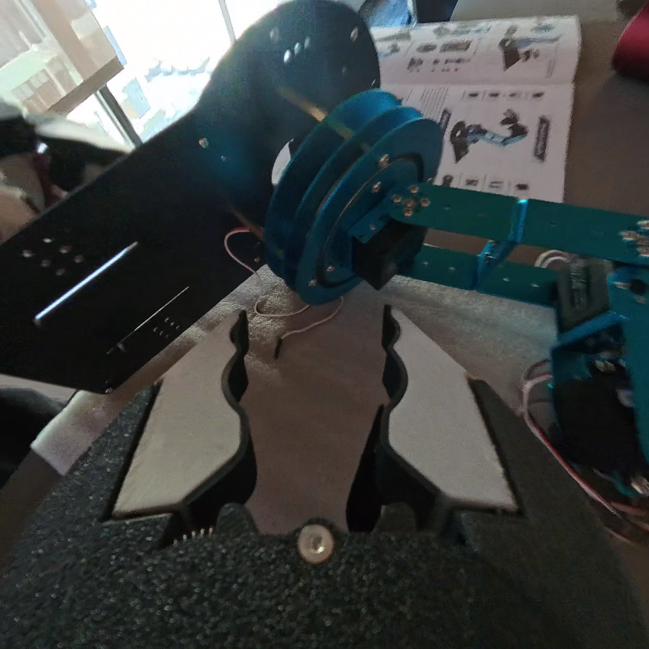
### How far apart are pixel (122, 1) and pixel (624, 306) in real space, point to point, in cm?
246.8 centimeters

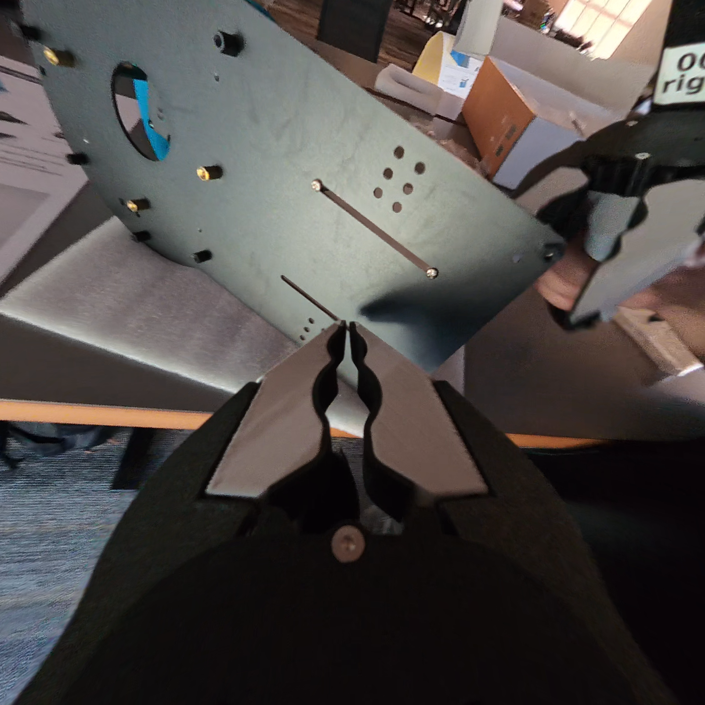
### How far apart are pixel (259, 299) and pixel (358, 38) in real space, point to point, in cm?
285.6 centimeters

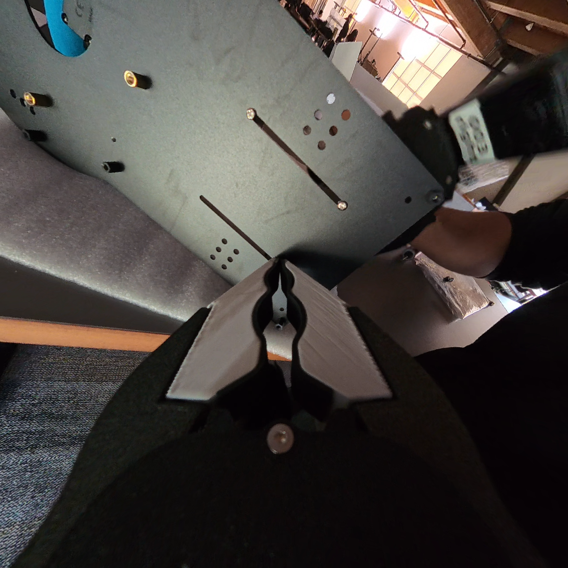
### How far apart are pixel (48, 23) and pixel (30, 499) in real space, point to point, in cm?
120.0 centimeters

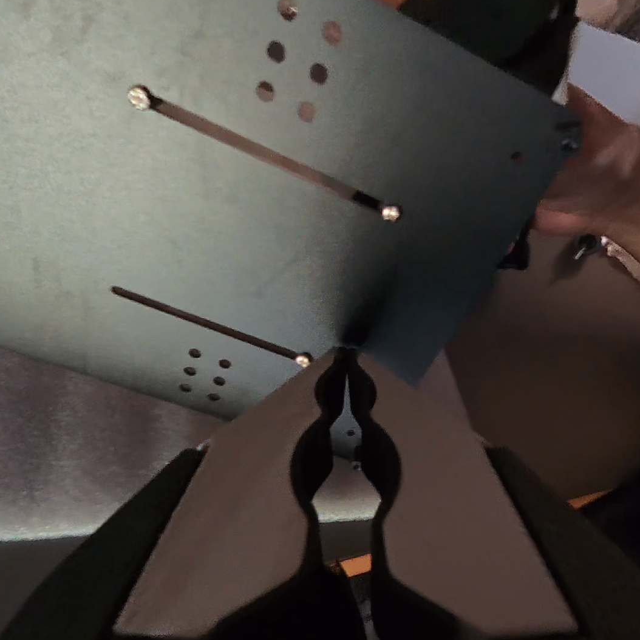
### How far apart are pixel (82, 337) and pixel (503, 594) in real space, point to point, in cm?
15.7 centimeters

